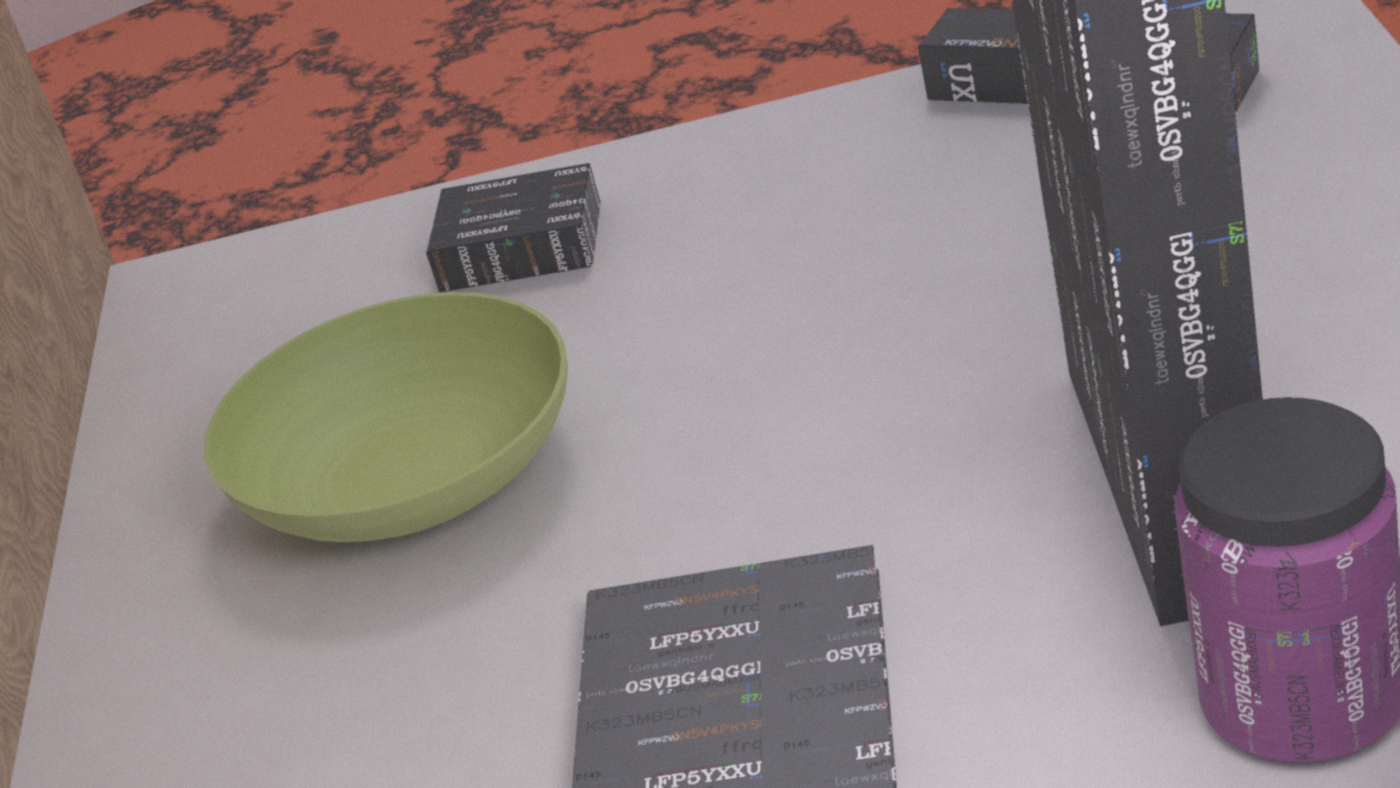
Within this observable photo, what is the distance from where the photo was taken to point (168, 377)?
4.241ft

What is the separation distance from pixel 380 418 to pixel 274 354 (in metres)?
0.063

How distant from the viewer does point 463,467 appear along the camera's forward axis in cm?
115.2

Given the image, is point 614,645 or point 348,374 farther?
point 348,374

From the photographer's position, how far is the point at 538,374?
3.842 feet

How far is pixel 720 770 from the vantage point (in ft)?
3.027

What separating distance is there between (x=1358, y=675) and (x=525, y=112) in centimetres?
215.1

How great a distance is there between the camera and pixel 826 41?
2.886 metres

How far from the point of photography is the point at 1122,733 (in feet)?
2.996

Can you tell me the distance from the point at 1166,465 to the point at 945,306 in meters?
0.289

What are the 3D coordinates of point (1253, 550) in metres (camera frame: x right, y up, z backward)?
(0.195, -0.055, -0.825)

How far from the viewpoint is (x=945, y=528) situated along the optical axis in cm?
104.0

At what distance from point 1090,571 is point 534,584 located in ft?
0.832

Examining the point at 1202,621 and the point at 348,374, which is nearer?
the point at 1202,621

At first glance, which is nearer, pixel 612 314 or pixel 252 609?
pixel 252 609

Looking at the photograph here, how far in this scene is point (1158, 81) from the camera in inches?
32.21

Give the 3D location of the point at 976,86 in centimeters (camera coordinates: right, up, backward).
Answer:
(15.9, 17.7, -134.4)
